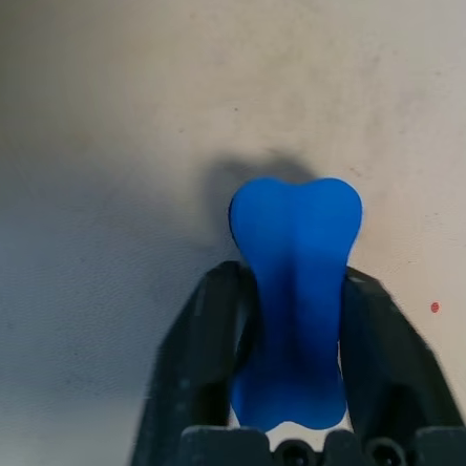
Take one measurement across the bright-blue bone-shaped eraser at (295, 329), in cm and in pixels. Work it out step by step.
Real size ≈ 6.5 cm
Edges: (295, 184), (295, 421)
Apparent size = 421 − 184 = 237 px
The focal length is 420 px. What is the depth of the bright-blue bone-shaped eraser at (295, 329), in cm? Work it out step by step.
Distance from the camera = focal length × real size / apparent size = 420 × 6.5 / 237 = 11.5 cm
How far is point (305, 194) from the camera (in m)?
0.107
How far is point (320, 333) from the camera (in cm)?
11.2
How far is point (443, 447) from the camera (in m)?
0.064
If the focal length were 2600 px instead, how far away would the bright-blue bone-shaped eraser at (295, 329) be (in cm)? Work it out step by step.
Distance from the camera = focal length × real size / apparent size = 2600 × 6.5 / 237 = 71.3 cm
